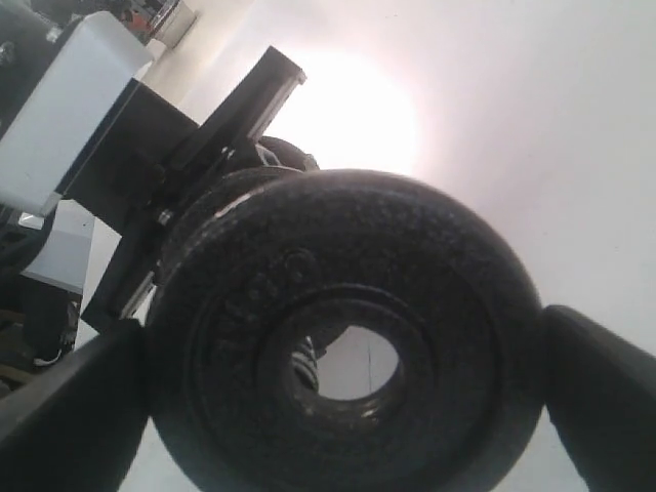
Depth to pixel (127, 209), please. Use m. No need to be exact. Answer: Approx. 0.23 m
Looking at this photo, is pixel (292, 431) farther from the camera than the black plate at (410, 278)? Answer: Nope
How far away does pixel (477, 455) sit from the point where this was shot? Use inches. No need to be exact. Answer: Approx. 4 in
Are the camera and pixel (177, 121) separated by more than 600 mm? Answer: Nope
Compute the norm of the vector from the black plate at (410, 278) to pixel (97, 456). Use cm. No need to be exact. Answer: Approx. 6 cm
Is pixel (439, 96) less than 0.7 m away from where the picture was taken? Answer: Yep
